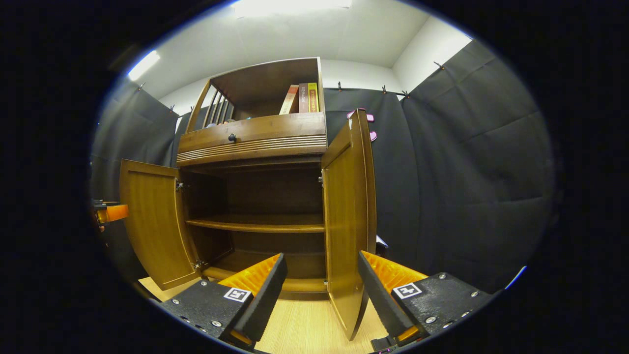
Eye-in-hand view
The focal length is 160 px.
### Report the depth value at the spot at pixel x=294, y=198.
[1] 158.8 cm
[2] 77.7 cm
2

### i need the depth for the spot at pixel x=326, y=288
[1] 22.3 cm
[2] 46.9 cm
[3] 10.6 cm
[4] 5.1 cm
2

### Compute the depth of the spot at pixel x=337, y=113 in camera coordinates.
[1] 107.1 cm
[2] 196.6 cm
1

